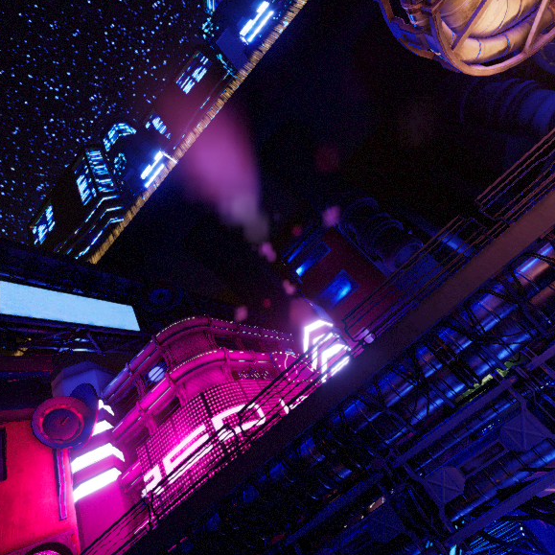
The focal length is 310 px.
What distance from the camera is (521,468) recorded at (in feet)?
28.7

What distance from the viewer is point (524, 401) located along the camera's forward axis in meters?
8.65

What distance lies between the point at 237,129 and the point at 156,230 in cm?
2601

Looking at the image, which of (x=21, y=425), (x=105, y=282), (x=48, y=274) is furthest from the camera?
(x=105, y=282)

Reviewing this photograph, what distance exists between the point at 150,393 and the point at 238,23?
279 feet

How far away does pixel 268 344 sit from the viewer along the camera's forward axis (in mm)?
44854

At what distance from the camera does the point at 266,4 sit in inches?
2828

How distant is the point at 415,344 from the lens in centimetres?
925

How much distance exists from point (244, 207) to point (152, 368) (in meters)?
43.5

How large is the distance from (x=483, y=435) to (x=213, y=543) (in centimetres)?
1038

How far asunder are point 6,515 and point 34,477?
232cm

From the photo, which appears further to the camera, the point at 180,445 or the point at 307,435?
the point at 180,445

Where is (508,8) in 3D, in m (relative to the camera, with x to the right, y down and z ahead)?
(7.34, -8.57, 9.54)

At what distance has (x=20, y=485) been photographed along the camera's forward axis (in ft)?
66.1

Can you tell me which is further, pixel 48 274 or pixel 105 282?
pixel 105 282

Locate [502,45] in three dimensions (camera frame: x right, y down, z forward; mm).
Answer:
(7850, -8094, 10478)

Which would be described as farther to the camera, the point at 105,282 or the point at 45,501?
the point at 105,282

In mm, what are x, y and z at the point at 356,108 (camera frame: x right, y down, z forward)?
(16777, -36065, 64651)

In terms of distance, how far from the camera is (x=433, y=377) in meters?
10.1

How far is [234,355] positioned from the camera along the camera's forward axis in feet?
111

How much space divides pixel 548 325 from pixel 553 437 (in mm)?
3134

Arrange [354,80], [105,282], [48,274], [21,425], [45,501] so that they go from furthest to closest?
[354,80] > [105,282] > [48,274] > [21,425] > [45,501]

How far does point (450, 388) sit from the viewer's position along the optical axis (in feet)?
32.7
